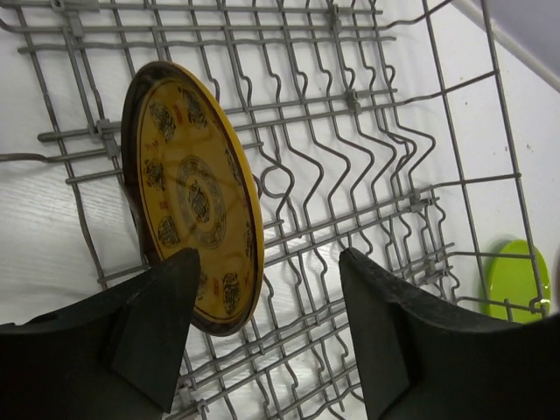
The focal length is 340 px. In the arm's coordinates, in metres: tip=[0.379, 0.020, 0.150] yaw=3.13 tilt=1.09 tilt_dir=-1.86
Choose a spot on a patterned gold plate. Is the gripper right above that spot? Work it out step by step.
Patterned gold plate: at (188, 192)
Going straight down, the gripper lands at: (196, 255)
Gap right in the image ≈ -0.021 m
Gap up in the image ≈ 0.035 m
Image right, in the arm's axes = (cos(yaw), sin(yaw)) = (cos(3.13), sin(3.13)) = (-1.000, 0.012)
Image up, in the arm's axes = (-sin(yaw), cos(yaw)) = (-0.012, -1.000)
Move = gap right × image right + gap up × image up = -0.021 × (-1.000, 0.012) + 0.035 × (-0.012, -1.000) = (0.021, -0.035) m
New position = tip + move = (0.379, 0.020) + (0.021, -0.035) = (0.400, -0.015) m
Distance to move = √(0.021² + (-0.035)²) = 0.041 m
Lined up (within 0.02 m)? 0.041 ≥ 0.02, so no
